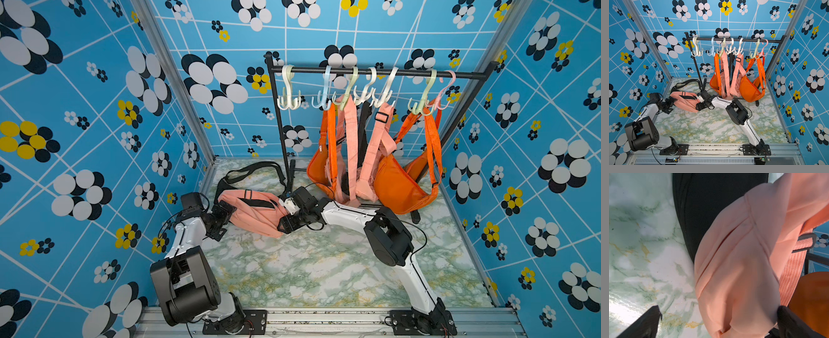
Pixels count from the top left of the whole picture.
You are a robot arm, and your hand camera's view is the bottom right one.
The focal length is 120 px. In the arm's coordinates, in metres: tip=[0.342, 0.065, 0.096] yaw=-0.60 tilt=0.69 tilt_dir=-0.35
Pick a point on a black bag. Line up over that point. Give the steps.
Black bag: pixel (717, 188)
Going straight down, the gripper lands at: (676, 269)
Offset right in the image: about 0.060 m
Offset up in the image: about 0.092 m
Image right, in the arm's axes = (cos(yaw), sin(yaw)) = (cos(-0.60), sin(-0.60)) = (0.825, -0.565)
Image up, in the arm's axes = (-sin(yaw), cos(yaw)) = (0.565, 0.825)
Move = offset right * image right + offset up * image up = 0.060 * (0.825, -0.565) + 0.092 * (0.565, 0.825) = (0.101, 0.042) m
Goal = tip + move = (0.342, 0.065) + (0.101, 0.042) = (0.443, 0.107) m
Distance to move = sqrt(0.101^2 + 0.042^2) = 0.109 m
Lined up to begin with (within 0.02 m)? 0.109 >= 0.02, so no
